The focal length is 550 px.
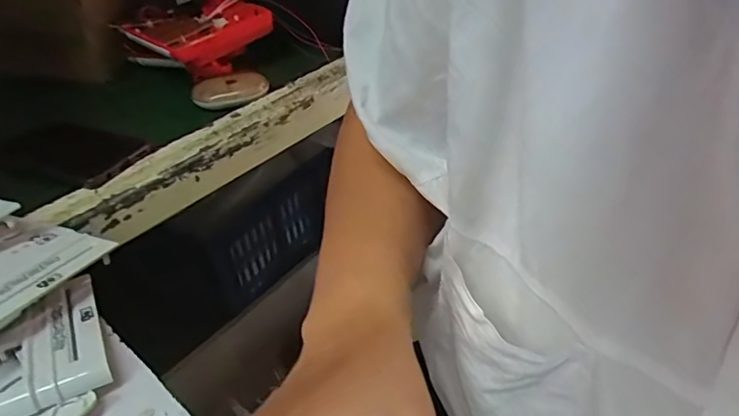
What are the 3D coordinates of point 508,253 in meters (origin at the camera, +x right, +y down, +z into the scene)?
(0.062, 0.021, 0.246)

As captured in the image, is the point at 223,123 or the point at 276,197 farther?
the point at 276,197

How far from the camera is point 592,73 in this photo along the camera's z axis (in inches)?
7.84

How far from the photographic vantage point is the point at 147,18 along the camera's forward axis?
2.413ft

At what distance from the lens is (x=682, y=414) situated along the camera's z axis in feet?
0.63

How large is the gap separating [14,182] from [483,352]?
546 millimetres

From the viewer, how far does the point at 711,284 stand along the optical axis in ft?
0.59

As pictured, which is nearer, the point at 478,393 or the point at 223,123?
the point at 478,393

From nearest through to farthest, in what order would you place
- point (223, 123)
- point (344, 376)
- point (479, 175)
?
1. point (344, 376)
2. point (479, 175)
3. point (223, 123)

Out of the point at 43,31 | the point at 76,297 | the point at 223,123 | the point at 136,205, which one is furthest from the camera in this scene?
the point at 43,31

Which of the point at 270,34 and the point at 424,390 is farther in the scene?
the point at 270,34

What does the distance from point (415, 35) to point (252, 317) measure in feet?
2.66

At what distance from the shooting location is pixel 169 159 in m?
0.53

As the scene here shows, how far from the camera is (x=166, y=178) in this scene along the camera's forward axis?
519mm

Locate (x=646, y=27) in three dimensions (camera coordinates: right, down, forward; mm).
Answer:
(93, -60, 183)

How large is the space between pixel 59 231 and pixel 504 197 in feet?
1.14

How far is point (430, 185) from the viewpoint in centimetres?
33.0

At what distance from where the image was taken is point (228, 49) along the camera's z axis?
67.7 centimetres

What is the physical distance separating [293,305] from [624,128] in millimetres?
941

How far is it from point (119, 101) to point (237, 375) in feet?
1.74

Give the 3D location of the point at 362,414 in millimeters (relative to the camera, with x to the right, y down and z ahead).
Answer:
(-3, 76, 201)

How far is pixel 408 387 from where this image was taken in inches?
8.92

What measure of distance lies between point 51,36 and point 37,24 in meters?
0.02
